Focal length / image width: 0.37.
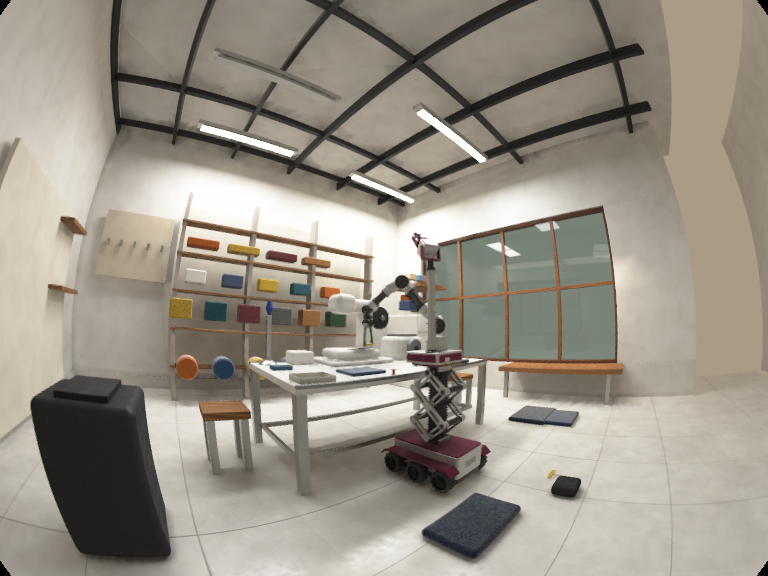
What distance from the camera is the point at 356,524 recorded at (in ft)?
3.79

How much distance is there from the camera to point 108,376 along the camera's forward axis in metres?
2.59

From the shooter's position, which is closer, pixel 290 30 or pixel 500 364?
pixel 290 30

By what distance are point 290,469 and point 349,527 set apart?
2.635ft

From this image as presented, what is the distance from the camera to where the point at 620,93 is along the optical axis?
2.33 meters

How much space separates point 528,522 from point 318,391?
1.46 metres

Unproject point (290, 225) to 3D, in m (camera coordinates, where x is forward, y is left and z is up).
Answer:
(5.012, 1.743, 1.165)

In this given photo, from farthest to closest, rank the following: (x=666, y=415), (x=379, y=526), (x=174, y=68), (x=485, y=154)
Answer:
(x=485, y=154) → (x=174, y=68) → (x=666, y=415) → (x=379, y=526)

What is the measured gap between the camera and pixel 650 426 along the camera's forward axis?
5.603ft

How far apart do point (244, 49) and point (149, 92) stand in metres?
1.76

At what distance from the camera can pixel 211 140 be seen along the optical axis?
3.74m

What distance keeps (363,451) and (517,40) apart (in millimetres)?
4579

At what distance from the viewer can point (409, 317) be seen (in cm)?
505.4

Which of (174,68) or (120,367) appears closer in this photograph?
(174,68)

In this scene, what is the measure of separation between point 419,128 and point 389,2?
229.9 cm

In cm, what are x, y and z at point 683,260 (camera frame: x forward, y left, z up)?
(234.9, -416.6, 38.3)

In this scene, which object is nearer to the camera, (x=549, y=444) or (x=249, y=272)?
(x=549, y=444)

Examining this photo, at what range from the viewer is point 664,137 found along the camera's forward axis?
2739mm

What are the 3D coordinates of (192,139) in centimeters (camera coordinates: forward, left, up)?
(373.2, 338.0, 262.1)

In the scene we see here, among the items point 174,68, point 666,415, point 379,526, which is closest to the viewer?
point 379,526

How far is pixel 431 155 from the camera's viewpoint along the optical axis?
481.3 centimetres

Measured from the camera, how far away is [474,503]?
124.6 centimetres

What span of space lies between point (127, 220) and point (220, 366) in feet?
8.80
